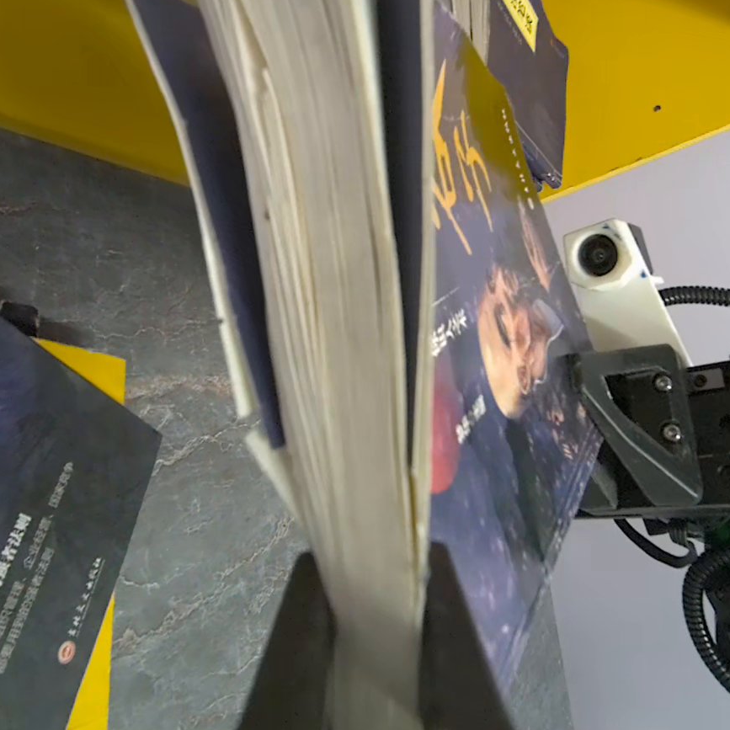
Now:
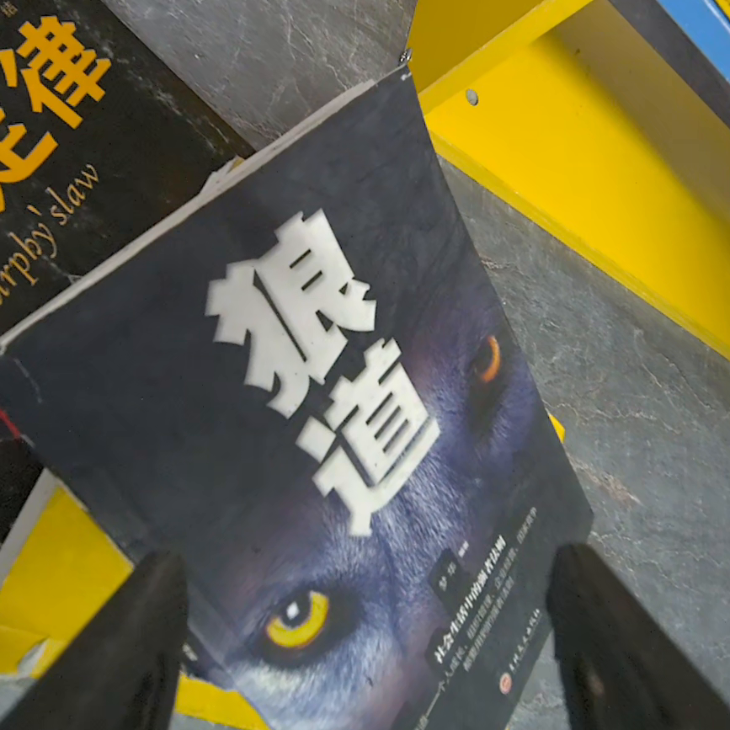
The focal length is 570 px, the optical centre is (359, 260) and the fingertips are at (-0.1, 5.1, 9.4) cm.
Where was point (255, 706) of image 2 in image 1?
out of view
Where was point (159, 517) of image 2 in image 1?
out of view
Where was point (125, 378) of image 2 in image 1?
out of view
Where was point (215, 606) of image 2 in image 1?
out of view
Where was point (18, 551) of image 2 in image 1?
out of view
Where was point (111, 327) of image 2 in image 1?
out of view
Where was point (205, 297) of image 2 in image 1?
out of view
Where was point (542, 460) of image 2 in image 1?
[66, 411]
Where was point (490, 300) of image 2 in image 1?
out of view
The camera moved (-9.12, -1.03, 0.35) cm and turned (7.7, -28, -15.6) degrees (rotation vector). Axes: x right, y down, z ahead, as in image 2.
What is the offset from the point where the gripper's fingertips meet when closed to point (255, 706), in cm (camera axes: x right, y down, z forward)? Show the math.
Match in image 1: out of view, so can't triangulate
Estimated depth ≈ 15.7 cm
Right of the camera ≈ -2.9 cm
Down from the camera ≈ 11.5 cm
From the fingertips = (right, down, depth) − fingertips = (-2.9, 11.5, 15.7) − (-0.1, 5.1, 9.4) = (-2.8, 6.4, 6.3) cm
Between the fingers? no
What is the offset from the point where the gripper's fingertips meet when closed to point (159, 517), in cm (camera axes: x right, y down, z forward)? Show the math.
Match in image 1: out of view, so can't triangulate
Estimated depth ≈ 14.4 cm
Right of the camera ≈ -5.1 cm
Down from the camera ≈ 6.1 cm
From the fingertips = (right, down, depth) − fingertips = (-5.1, 6.1, 14.4) − (-0.1, 5.1, 9.4) = (-5.0, 1.0, 5.0) cm
Between the fingers? no
